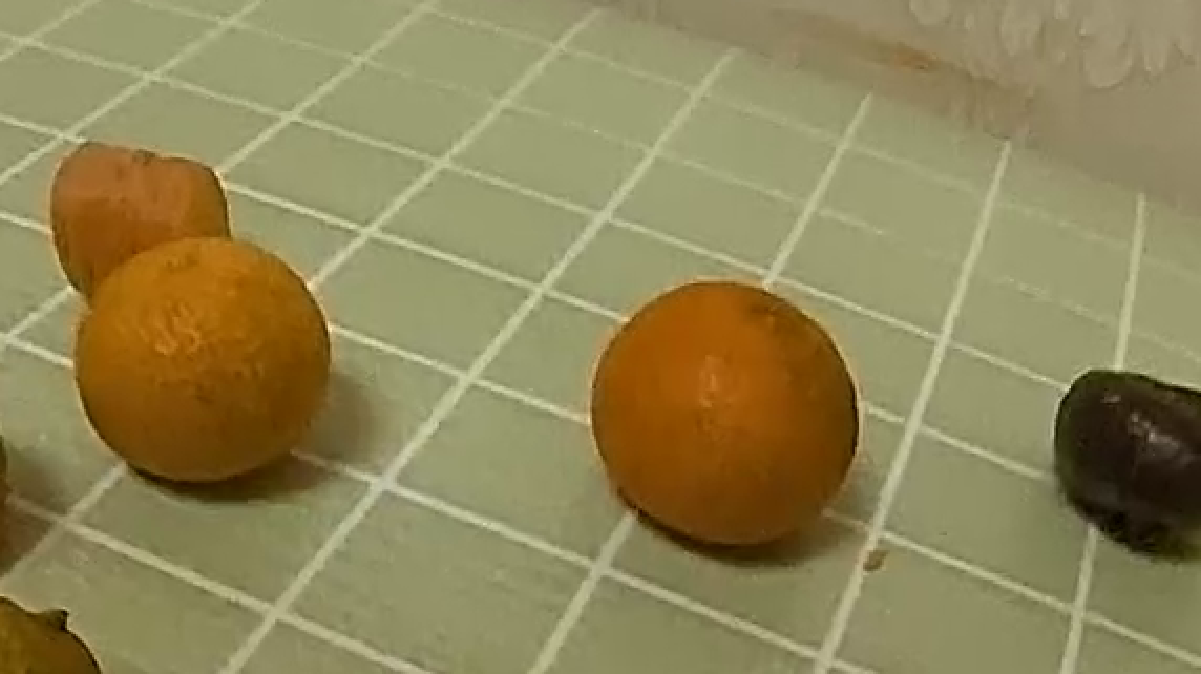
the small orange fruit at pixel column 719, row 406 width across (centimetres) ... 4.2
